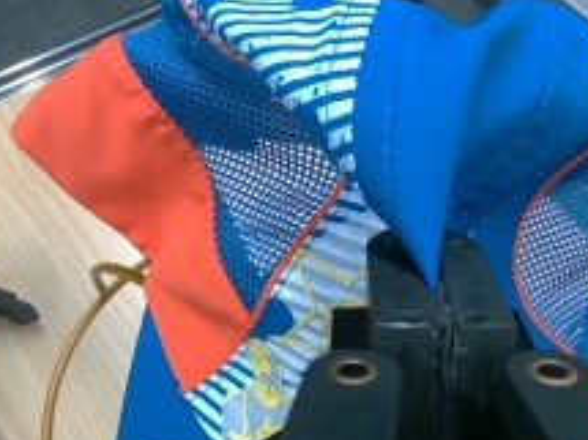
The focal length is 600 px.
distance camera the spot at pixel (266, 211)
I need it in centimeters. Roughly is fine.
13 cm
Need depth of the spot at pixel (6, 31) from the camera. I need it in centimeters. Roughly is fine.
146 cm
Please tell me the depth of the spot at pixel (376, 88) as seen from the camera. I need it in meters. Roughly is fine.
0.09 m
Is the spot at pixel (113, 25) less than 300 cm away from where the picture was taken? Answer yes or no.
yes
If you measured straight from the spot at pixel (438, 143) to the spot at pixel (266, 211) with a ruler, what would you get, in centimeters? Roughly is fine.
5 cm
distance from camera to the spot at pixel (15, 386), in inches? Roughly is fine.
17 in
